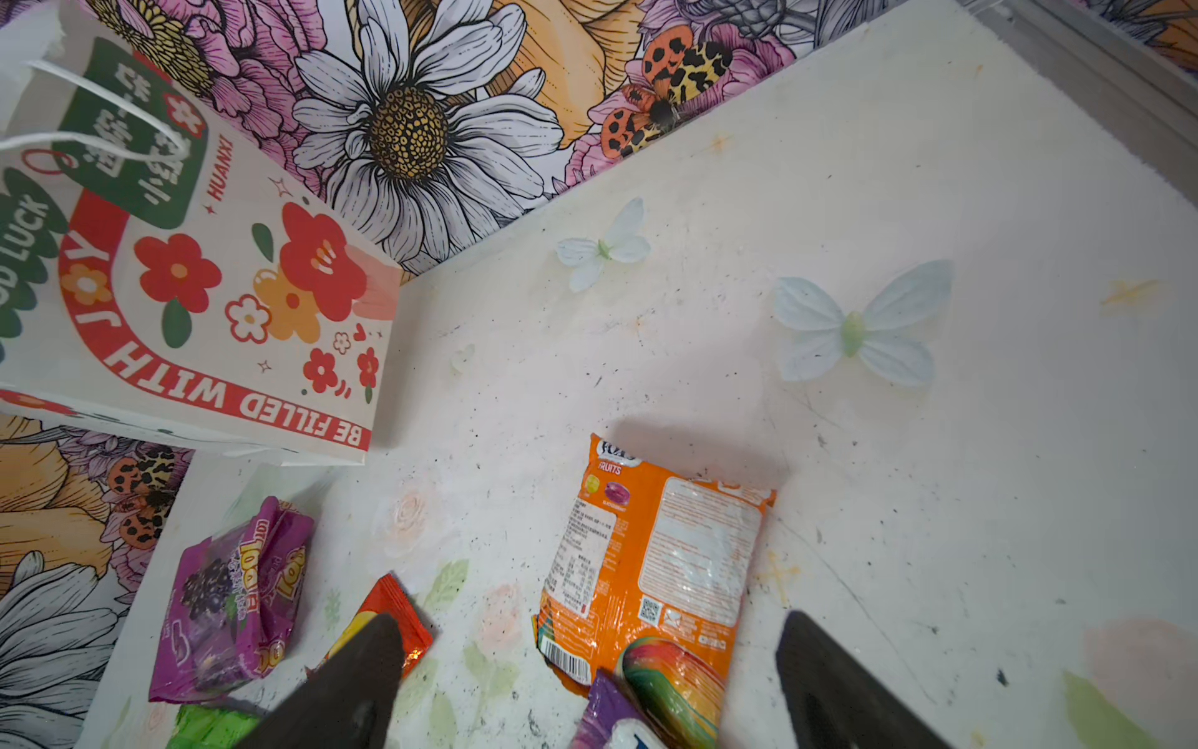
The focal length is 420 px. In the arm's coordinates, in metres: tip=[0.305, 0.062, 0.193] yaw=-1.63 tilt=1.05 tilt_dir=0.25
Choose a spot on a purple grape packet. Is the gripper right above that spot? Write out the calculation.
Purple grape packet: pixel (234, 594)
Going straight down, the gripper lands at: (731, 642)
Error right in the picture ≈ -0.427 m
Error up in the picture ≈ 0.040 m
Picture right, in the arm's axes = (cos(yaw), sin(yaw)) = (cos(-1.63), sin(-1.63)) = (-0.059, -0.998)
Picture up, in the arm's axes = (-sin(yaw), cos(yaw)) = (0.998, -0.059)
Move = error right × picture right + error up × picture up = -0.427 × (-0.059, -0.998) + 0.040 × (0.998, -0.059) = (0.065, 0.424) m
Target = tip + move = (0.305, 0.062) + (0.065, 0.424) = (0.370, 0.486) m
Length of the move = √(0.065² + 0.424²) = 0.429 m
Lined up (within 0.02 m)? 0.429 ≥ 0.02, so no
